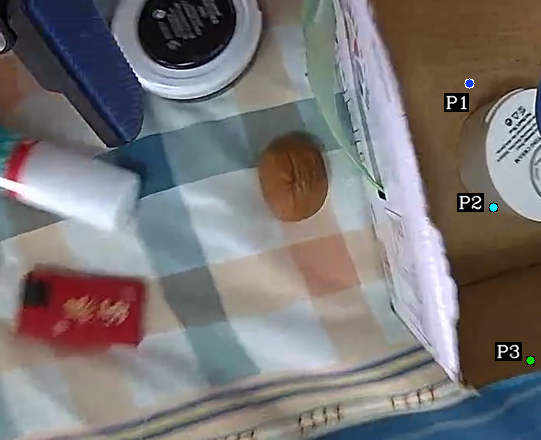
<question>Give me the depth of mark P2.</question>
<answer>about 21.8 centimeters</answer>
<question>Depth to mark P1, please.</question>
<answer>about 23.0 centimeters</answer>
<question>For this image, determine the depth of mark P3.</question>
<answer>about 15.6 centimeters</answer>
